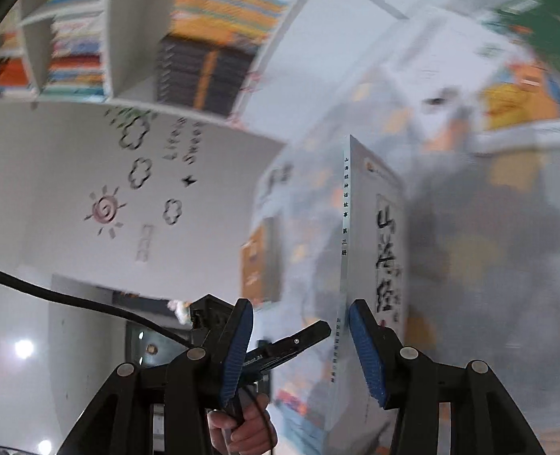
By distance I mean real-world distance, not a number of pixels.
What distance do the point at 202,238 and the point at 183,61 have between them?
1327mm

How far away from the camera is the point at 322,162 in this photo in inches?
18.39

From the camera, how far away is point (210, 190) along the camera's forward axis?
177.5cm

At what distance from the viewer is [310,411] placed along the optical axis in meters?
0.32

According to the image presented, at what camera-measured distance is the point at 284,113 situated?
605 mm

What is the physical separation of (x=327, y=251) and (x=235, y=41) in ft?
1.63

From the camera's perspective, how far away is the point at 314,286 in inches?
15.55

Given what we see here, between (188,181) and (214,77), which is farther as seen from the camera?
(188,181)

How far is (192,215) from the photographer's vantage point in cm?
167.1

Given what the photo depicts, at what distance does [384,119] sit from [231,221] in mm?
1547

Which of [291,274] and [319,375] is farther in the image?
[291,274]

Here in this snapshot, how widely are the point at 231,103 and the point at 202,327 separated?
558mm

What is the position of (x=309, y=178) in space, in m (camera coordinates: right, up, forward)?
(0.060, 0.103, 0.509)

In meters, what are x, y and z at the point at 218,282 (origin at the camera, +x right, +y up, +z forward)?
(-0.420, -0.373, 1.630)

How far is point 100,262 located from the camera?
1.34 m

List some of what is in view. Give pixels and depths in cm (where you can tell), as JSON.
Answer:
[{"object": "orange book", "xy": [261, 267], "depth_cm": 58.1}, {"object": "white booklet", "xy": [448, 74], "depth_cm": 19.9}, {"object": "yellow cartoon book", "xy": [524, 107]}]

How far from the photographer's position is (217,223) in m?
1.73
